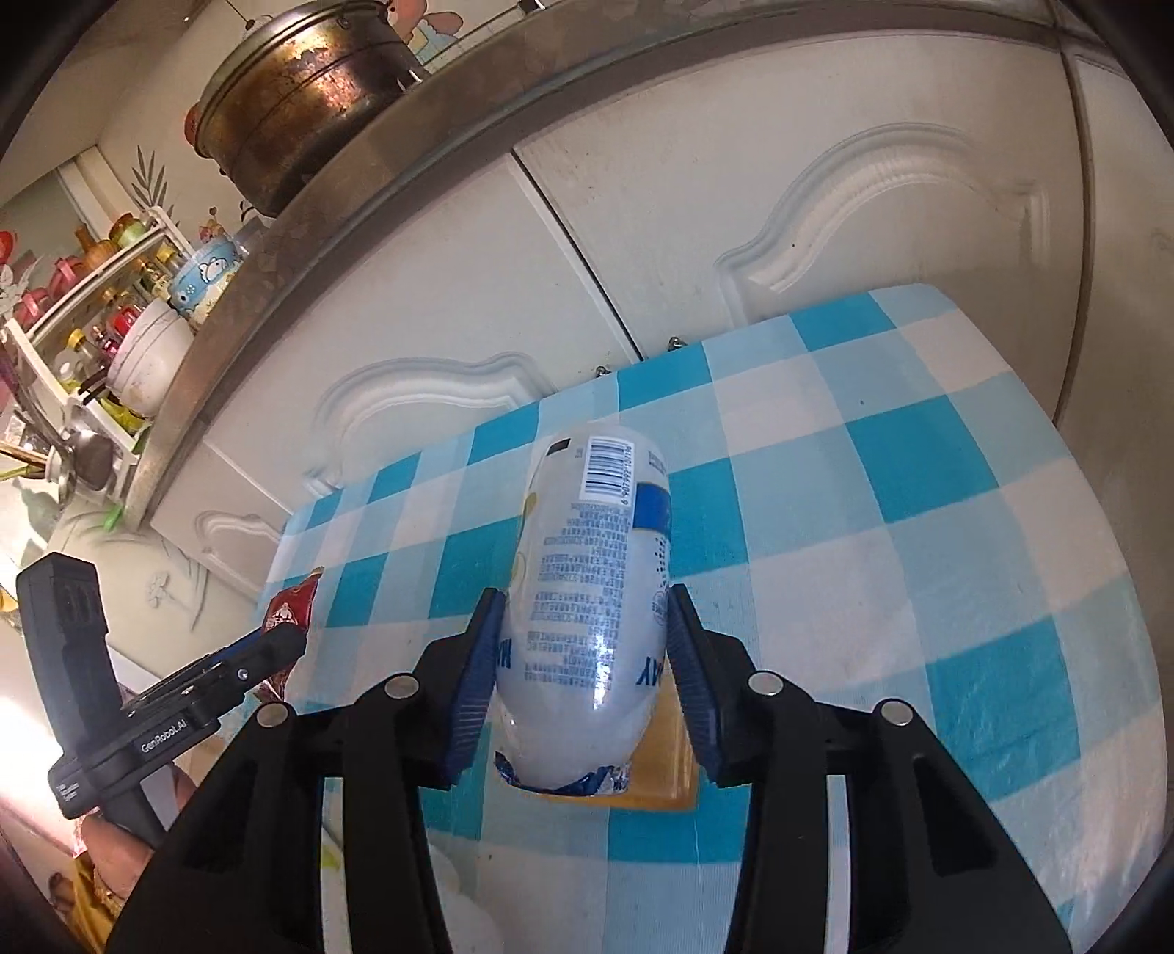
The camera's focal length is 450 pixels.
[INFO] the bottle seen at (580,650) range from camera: 9.0 centimetres.
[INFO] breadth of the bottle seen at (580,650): 3.7 centimetres.
